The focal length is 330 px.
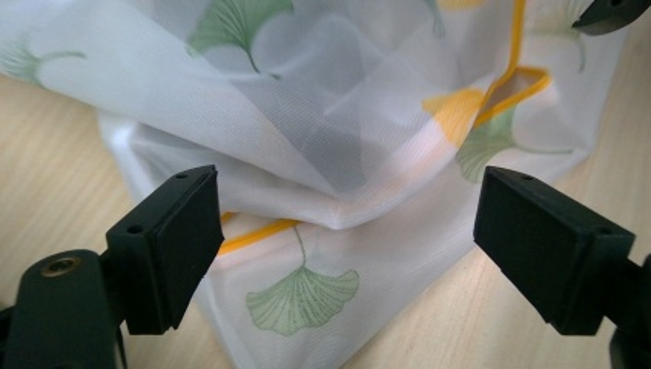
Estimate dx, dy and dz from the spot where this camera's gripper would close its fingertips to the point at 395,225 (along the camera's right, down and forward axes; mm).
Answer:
(29, 17, 75)

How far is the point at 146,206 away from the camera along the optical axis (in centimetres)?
7.8

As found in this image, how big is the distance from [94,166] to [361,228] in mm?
166

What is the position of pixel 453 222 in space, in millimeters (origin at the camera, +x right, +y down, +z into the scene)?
(73, 21, 186)

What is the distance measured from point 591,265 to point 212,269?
16.3 cm

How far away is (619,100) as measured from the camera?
220 mm

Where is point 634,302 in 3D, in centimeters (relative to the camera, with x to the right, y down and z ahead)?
(6.0, 2.3, 6.4)

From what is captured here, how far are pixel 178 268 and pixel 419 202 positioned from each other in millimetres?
144

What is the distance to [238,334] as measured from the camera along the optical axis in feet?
0.556

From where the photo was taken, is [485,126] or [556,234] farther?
[485,126]

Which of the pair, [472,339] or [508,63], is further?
[508,63]

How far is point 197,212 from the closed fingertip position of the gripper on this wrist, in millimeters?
51

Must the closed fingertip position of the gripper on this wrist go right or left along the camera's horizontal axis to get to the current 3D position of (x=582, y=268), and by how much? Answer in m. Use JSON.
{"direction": "right", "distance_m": 0.042}

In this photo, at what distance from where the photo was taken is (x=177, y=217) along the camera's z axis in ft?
0.251

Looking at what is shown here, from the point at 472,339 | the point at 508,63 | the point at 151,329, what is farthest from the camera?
the point at 508,63

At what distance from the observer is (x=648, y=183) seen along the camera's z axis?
0.640ft

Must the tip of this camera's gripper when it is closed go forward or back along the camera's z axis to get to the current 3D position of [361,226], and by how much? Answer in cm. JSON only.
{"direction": "forward", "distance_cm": 7.4}

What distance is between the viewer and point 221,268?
0.179m

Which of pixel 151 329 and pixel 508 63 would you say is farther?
pixel 508 63

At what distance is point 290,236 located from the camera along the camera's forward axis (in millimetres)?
185

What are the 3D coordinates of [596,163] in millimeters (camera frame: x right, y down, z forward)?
(167, -12, 202)

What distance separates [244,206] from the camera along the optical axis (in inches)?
6.77

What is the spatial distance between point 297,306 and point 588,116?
0.214 meters

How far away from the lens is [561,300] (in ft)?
0.234

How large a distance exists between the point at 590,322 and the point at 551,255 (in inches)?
0.59

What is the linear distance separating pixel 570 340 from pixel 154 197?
0.662ft

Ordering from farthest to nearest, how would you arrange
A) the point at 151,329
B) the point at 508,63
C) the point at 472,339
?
the point at 508,63
the point at 472,339
the point at 151,329
